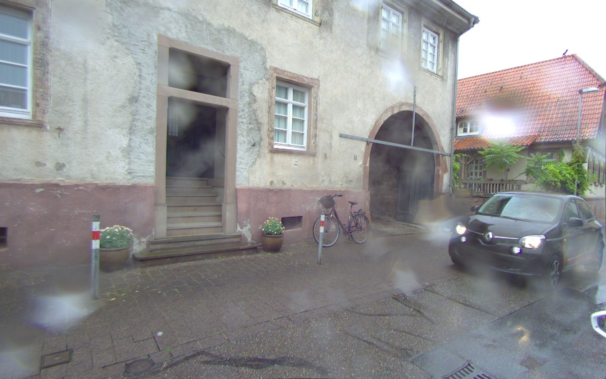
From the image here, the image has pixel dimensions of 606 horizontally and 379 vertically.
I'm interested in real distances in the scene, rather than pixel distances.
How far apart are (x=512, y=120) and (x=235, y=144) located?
19541mm

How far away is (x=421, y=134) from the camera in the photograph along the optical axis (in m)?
11.5

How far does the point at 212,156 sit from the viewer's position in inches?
306

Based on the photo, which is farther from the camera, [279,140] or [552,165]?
[552,165]

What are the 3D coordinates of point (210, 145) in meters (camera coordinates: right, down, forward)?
(-2.35, -1.10, 7.72)

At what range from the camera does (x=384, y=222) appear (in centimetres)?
1130

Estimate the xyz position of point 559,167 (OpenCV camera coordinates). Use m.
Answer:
(12.09, -1.10, 14.81)

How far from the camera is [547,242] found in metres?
5.11

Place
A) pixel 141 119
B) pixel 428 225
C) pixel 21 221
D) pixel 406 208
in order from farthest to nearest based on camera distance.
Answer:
pixel 406 208
pixel 428 225
pixel 141 119
pixel 21 221

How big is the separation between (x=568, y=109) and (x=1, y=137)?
23.3 m

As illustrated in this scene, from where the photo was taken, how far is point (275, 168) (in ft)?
22.1

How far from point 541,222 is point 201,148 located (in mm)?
7105

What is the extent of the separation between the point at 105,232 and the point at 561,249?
285 inches

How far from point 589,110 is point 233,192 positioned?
20.0 metres

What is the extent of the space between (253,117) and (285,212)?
81.3 inches

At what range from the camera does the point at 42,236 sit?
4405mm

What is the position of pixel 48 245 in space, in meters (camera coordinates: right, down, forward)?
(-3.68, 0.74, 4.46)

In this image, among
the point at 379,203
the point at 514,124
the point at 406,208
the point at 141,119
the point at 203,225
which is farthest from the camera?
the point at 514,124

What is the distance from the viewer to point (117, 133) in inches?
195

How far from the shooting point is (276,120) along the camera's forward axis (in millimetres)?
6841

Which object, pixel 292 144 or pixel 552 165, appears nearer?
pixel 292 144

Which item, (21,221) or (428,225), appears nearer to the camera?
(21,221)

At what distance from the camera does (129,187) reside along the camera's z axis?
16.6ft
